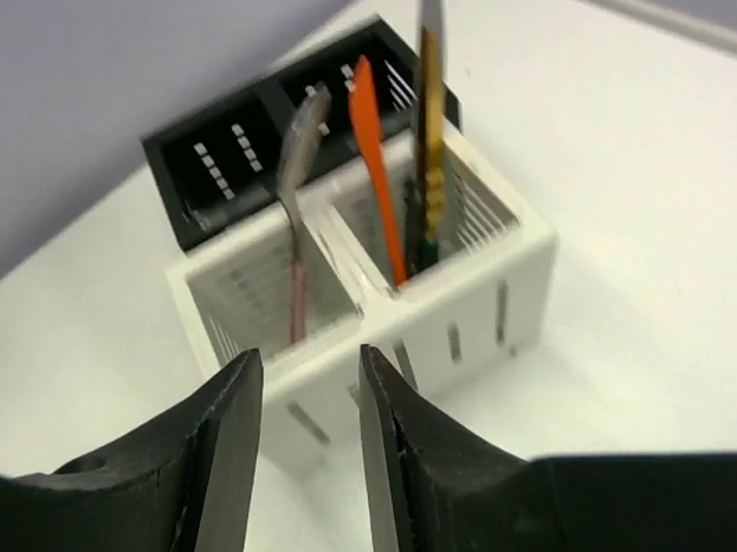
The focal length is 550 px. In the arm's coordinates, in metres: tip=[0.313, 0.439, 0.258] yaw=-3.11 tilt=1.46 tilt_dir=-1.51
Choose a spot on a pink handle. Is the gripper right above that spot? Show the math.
Pink handle: at (297, 291)
Going straight down, the gripper lands at: (408, 518)
Error right in the image ≈ -0.050 m
Error up in the image ≈ 0.122 m
Image right, in the arm's axes = (cos(yaw), sin(yaw)) = (cos(-3.11), sin(-3.11)) = (-1.000, -0.032)
Image up, in the arm's axes = (-sin(yaw), cos(yaw)) = (0.032, -1.000)
Move = error right × image right + error up × image up = -0.050 × (-1.000, -0.032) + 0.122 × (0.032, -1.000) = (0.054, -0.120) m
New position = tip + move = (0.313, 0.439) + (0.054, -0.120) = (0.367, 0.319) m
Length of the move = √(0.054² + (-0.120)²) = 0.132 m
Lined up (within 0.02 m)? 0.132 ≥ 0.02, so no
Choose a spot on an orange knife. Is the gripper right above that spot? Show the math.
Orange knife: at (374, 160)
Going straight down, the gripper lands at: (408, 518)
Error right in the image ≈ 0.011 m (as if seen from straight overhead; perspective puts the point's pixel left of the landing spot)
Error up in the image ≈ 0.160 m
Image right, in the arm's axes = (cos(yaw), sin(yaw)) = (cos(-3.11), sin(-3.11)) = (-1.000, -0.032)
Image up, in the arm's axes = (-sin(yaw), cos(yaw)) = (0.032, -1.000)
Move = error right × image right + error up × image up = 0.011 × (-1.000, -0.032) + 0.160 × (0.032, -1.000) = (-0.006, -0.160) m
New position = tip + move = (0.313, 0.439) + (-0.006, -0.160) = (0.307, 0.279) m
Length of the move = √((-0.006)² + (-0.160)²) = 0.160 m
Lined up (within 0.02 m)? 0.160 ≥ 0.02, so no
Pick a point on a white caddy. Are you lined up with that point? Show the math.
White caddy: at (439, 301)
Going straight down, the gripper lands at: (408, 518)
Error right in the image ≈ 0.035 m
Error up in the image ≈ 0.073 m
Image right, in the arm's axes = (cos(yaw), sin(yaw)) = (cos(-3.11), sin(-3.11)) = (-1.000, -0.032)
Image up, in the arm's axes = (-sin(yaw), cos(yaw)) = (0.032, -1.000)
Move = error right × image right + error up × image up = 0.035 × (-1.000, -0.032) + 0.073 × (0.032, -1.000) = (-0.033, -0.074) m
New position = tip + move = (0.313, 0.439) + (-0.033, -0.074) = (0.280, 0.365) m
Length of the move = √((-0.033)² + (-0.074)²) = 0.081 m
Lined up (within 0.02 m)? 0.081 ≥ 0.02, so no
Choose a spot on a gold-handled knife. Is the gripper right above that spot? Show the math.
Gold-handled knife: at (430, 106)
Going straight down, the gripper lands at: (408, 518)
Error right in the image ≈ 0.046 m
Error up in the image ≈ 0.178 m
Image right, in the arm's axes = (cos(yaw), sin(yaw)) = (cos(-3.11), sin(-3.11)) = (-1.000, -0.032)
Image up, in the arm's axes = (-sin(yaw), cos(yaw)) = (0.032, -1.000)
Move = error right × image right + error up × image up = 0.046 × (-1.000, -0.032) + 0.178 × (0.032, -1.000) = (-0.040, -0.179) m
New position = tip + move = (0.313, 0.439) + (-0.040, -0.179) = (0.273, 0.260) m
Length of the move = √((-0.040)² + (-0.179)²) = 0.183 m
Lined up (within 0.02 m)? 0.183 ≥ 0.02, so no
